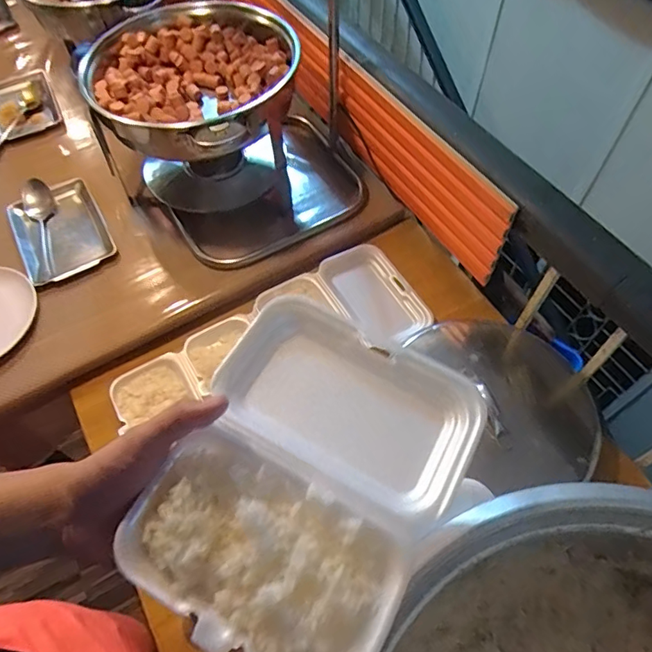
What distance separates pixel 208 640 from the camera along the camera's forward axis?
285mm

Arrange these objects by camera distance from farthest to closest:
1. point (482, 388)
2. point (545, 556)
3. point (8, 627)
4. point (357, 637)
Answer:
point (482, 388) → point (8, 627) → point (545, 556) → point (357, 637)

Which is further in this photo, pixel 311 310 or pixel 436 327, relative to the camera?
pixel 436 327

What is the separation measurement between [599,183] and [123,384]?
2.02 metres

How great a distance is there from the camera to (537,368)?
0.71 meters

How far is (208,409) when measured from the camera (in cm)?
31.8

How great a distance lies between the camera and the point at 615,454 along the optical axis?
2.059 ft

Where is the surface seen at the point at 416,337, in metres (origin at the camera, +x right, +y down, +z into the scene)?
(0.125, 0.017, 0.699)

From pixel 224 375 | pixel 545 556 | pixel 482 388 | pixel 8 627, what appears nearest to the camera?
pixel 224 375

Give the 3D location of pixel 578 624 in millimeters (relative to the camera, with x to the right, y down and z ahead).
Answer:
(220, 260, 435)

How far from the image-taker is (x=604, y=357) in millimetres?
620

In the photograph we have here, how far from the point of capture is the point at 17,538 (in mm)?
319

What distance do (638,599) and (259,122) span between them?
2.230ft

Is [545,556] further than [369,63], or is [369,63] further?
[369,63]

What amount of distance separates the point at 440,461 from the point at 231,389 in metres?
0.15

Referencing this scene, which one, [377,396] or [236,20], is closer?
[377,396]

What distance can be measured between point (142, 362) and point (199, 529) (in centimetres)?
45.0

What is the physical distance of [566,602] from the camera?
44.3 cm

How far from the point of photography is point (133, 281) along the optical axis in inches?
30.80

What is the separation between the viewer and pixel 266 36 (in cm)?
78.0

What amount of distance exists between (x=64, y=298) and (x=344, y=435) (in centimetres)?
59.5

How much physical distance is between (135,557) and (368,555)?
14.6 centimetres

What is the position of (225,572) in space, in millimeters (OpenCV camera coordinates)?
(-60, 148, 300)
